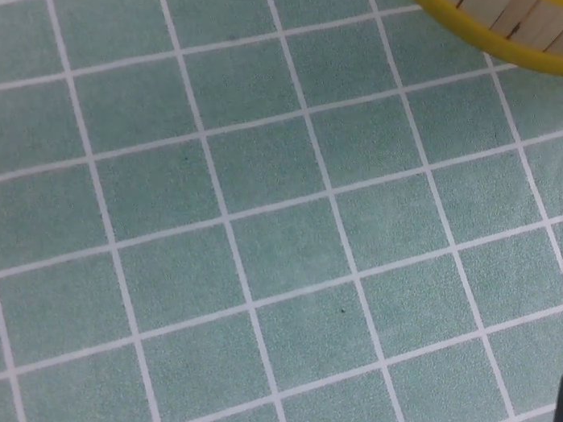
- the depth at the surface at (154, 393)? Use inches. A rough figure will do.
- 12 in
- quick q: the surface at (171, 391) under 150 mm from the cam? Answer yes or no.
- no
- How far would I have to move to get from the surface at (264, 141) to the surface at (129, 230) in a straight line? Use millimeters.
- 72 mm
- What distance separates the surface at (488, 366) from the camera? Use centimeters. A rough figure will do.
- 31 cm
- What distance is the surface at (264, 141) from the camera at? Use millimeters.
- 330 mm
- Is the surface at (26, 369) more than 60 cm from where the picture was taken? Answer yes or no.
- no
